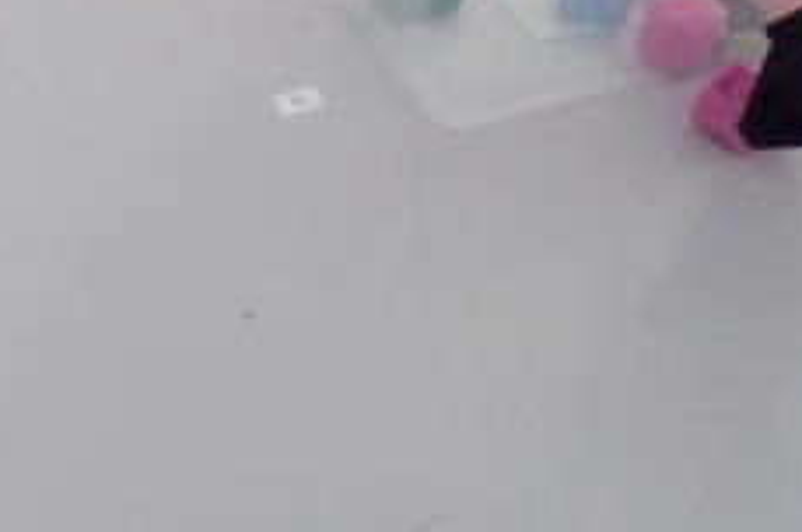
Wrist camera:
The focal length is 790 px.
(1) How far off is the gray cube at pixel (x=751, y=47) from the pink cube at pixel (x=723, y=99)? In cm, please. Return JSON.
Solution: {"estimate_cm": 6}
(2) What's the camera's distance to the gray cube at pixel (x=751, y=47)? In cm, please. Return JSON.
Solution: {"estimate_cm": 32}
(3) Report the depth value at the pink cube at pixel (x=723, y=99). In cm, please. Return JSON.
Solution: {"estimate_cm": 29}
